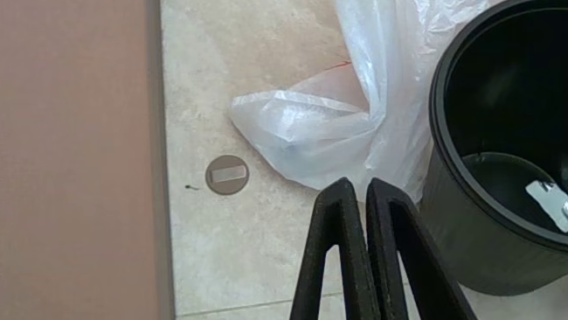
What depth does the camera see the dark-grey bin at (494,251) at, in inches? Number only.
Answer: 19.2
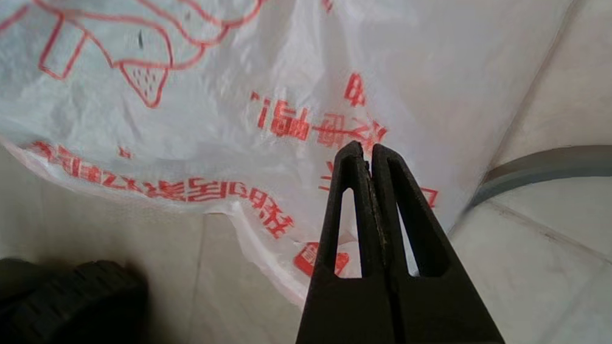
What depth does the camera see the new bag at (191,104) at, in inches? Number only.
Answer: 9.4
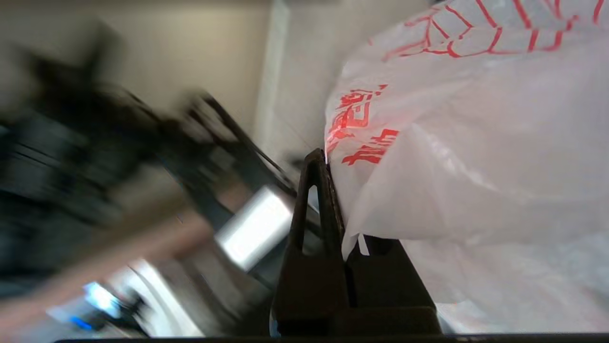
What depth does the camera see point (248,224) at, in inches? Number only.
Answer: 18.0
